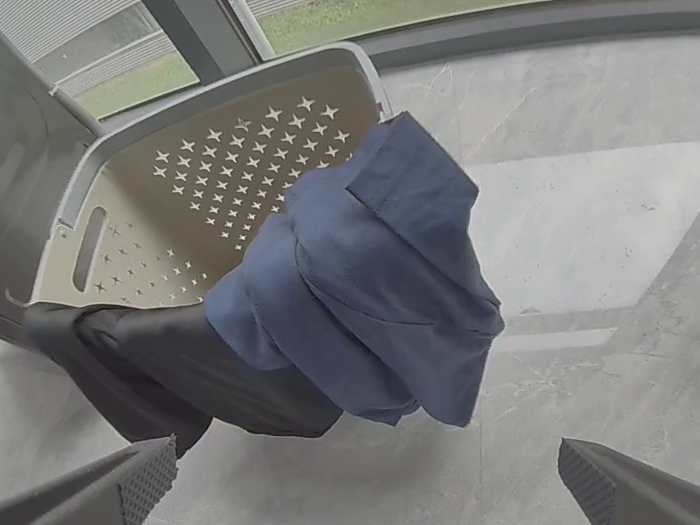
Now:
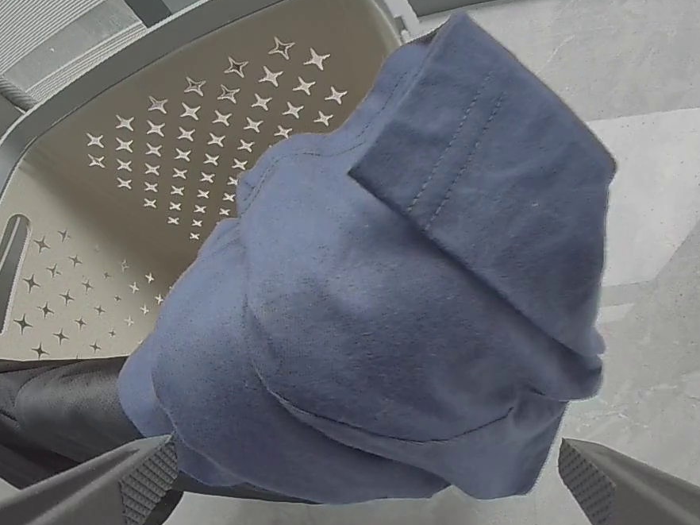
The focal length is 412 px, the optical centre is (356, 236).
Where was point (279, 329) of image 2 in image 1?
[313, 252]
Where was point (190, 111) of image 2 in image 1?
[237, 141]
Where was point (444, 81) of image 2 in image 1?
[390, 149]
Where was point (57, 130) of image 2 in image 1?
[133, 147]
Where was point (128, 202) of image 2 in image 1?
[178, 204]
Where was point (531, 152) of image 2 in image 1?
[427, 182]
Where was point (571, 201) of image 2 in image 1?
[446, 204]
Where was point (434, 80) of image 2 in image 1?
[385, 149]
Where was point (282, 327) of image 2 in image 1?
[314, 252]
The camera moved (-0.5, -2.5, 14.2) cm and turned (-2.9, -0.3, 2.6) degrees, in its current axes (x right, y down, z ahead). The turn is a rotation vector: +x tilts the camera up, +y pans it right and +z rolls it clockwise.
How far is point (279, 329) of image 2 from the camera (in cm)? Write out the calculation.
In image 1: (313, 252)
Lens distortion: small
Without the rotation = (313, 252) rotated by (2.9, 0.3, -2.6) degrees = (316, 233)
Shift in y = 233 - 329 = -96 px
Pixels from centre = 233 - 236 = -3 px
Depth = (focal length × move down - pixels from centre × move ahead) / shift = (412 × (-2.5) - (-3) × 14.2) / (-96) = (-1030 - (-42.6)) / (-96) = -987.4 / (-96) = 10.3 cm
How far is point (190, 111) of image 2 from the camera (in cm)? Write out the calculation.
In image 1: (237, 141)
Lens distortion: too large to triangulate
Depth by eye ≈ 32.7 cm
